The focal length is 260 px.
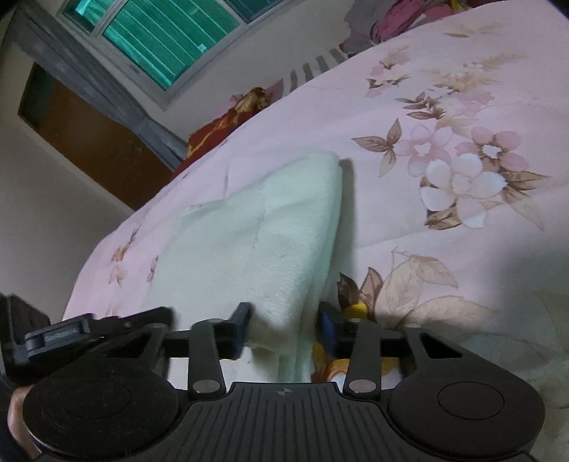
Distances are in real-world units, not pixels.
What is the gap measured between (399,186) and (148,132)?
2026mm

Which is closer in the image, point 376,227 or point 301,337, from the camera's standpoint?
point 301,337

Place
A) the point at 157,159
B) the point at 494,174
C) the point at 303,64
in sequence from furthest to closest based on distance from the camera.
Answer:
the point at 157,159, the point at 303,64, the point at 494,174

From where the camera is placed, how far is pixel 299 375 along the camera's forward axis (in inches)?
4.62

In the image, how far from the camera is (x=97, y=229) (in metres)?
2.136

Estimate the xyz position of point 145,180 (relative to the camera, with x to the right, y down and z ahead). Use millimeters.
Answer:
(-1276, -603, 2120)

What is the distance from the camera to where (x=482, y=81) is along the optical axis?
0.145m

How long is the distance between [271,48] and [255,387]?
5.958ft

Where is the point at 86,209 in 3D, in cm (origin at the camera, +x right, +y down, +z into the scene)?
(-196.7, -36.0, 206.9)

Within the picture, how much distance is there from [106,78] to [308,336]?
216.7 centimetres

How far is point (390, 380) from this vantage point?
0.095 m

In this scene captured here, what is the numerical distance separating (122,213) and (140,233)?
8.028ft

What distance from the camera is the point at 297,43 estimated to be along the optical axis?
129.7 centimetres

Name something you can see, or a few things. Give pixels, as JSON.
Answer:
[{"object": "window", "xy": [171, 39]}, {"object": "red pillow", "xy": [228, 121]}]

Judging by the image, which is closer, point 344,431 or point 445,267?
point 344,431

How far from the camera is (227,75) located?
1.482 m

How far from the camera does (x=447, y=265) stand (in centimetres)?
11.5

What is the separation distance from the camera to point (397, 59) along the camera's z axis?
0.238 metres
